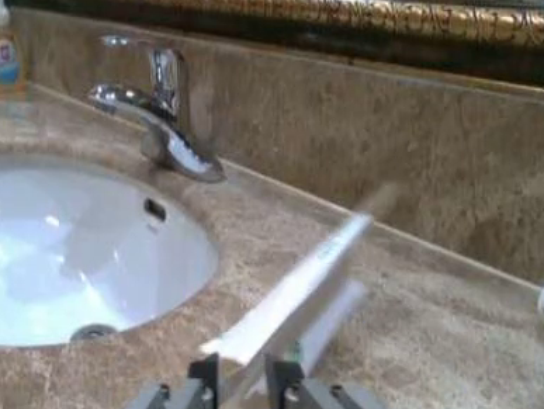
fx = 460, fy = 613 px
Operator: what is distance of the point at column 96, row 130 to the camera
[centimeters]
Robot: It's 73.9 centimeters away.
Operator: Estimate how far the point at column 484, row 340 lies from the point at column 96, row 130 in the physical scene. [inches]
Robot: My estimate is 24.2 inches.
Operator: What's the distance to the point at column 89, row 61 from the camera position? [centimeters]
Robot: That's 84.3 centimeters.
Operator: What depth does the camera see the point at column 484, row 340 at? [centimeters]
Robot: It's 35.6 centimeters away.
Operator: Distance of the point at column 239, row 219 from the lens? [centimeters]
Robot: Estimated at 49.1 centimeters.
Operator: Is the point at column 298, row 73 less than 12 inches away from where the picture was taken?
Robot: No.
